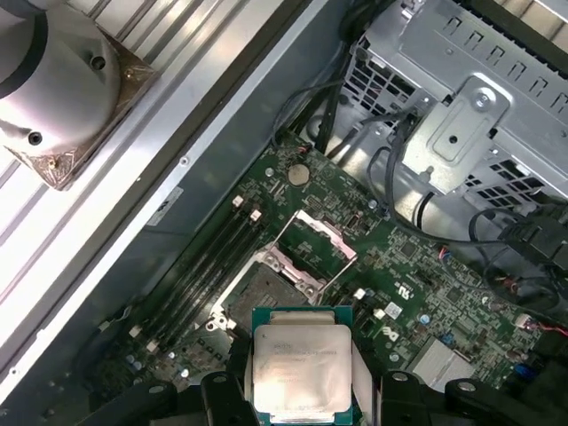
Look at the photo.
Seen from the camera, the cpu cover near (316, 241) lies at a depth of 32.7 cm.
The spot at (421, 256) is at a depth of 32.4 cm.
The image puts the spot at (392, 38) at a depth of 25.7 cm.
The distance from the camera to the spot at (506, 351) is 31.5 cm.
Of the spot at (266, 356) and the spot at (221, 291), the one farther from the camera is the spot at (221, 291).
